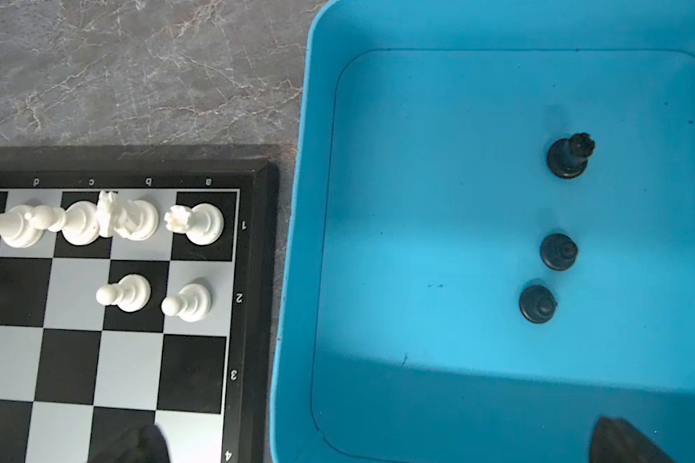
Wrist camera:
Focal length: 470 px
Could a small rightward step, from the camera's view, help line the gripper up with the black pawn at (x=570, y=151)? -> yes
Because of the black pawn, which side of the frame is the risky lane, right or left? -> right
